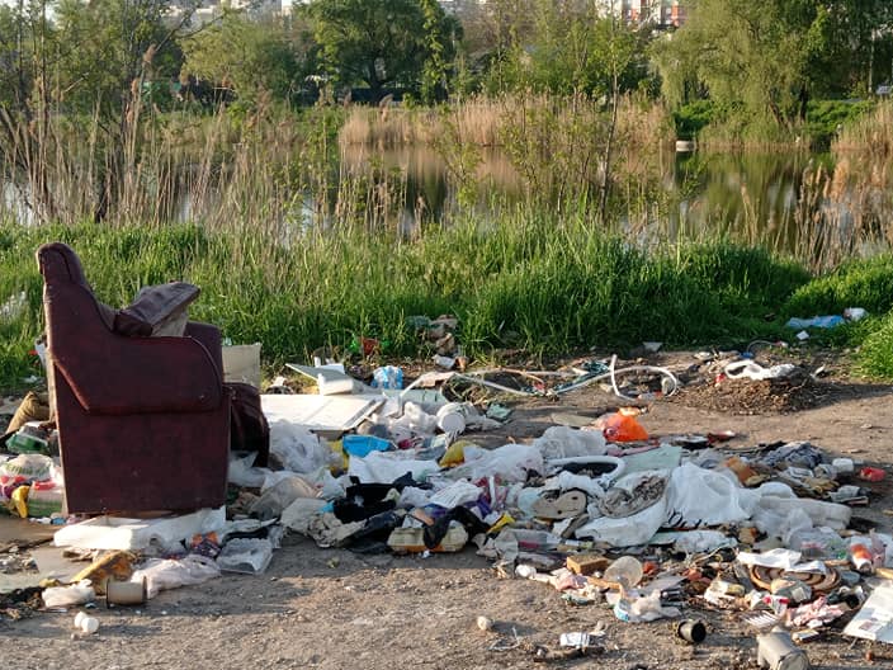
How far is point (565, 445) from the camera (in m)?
6.00
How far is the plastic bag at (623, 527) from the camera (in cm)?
487.5
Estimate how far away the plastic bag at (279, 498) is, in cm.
533.6
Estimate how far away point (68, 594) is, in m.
4.38
